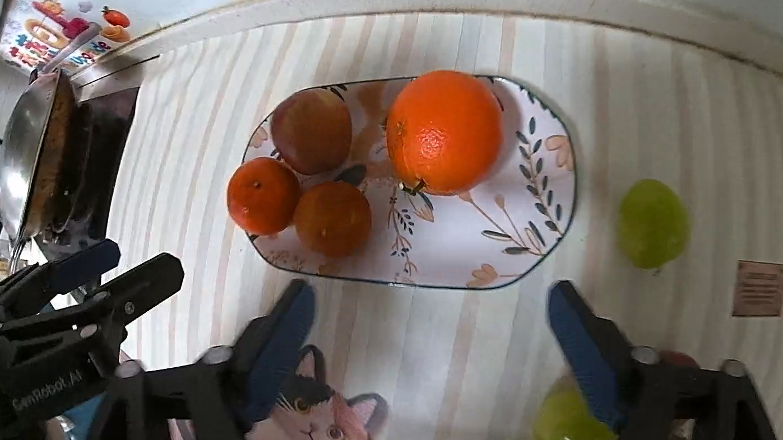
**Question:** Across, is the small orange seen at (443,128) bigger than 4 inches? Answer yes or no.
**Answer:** No

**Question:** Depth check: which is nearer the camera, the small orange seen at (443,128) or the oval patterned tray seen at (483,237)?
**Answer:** small orange

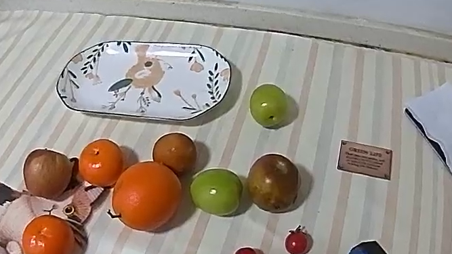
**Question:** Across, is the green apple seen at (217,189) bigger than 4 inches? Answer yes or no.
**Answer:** No

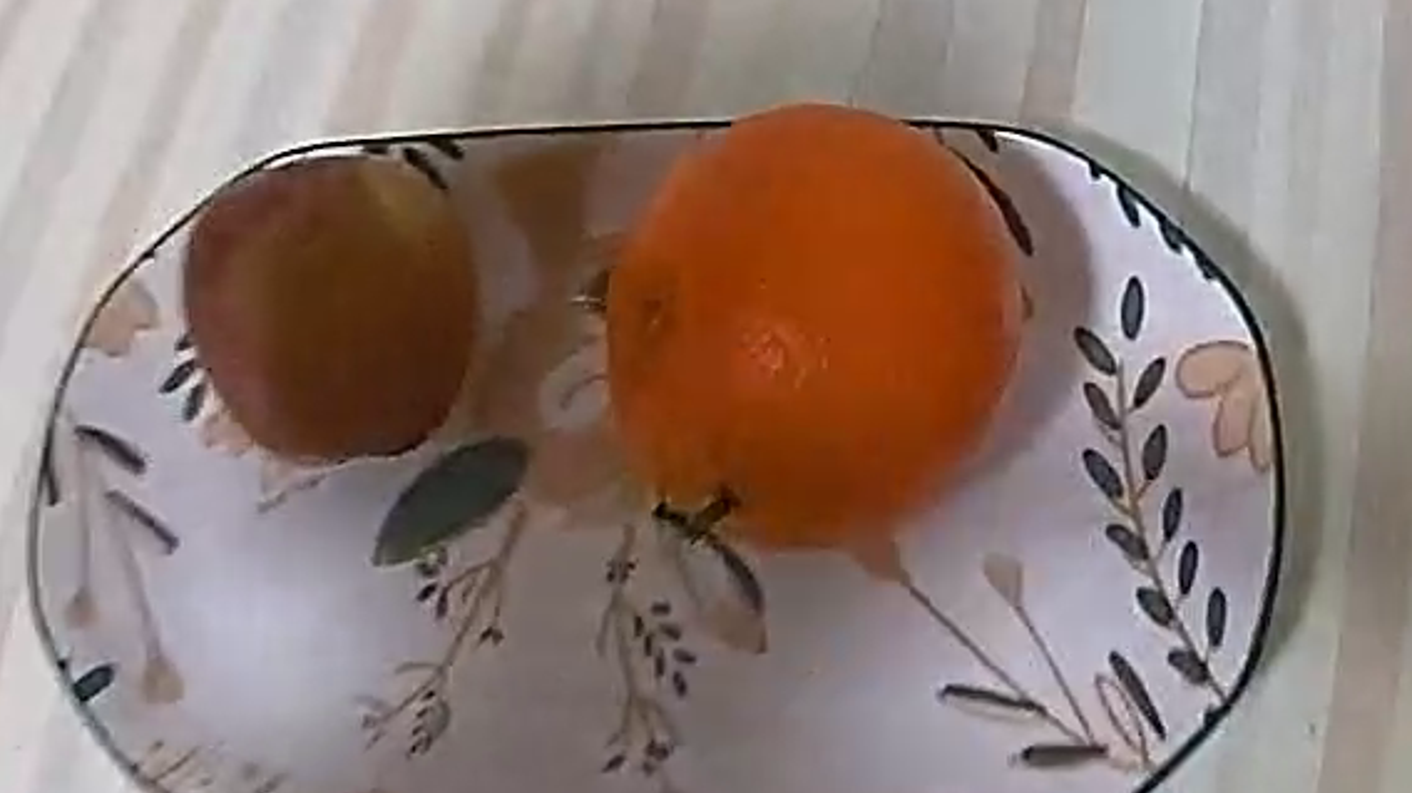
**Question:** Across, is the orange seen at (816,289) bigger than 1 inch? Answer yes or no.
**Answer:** Yes

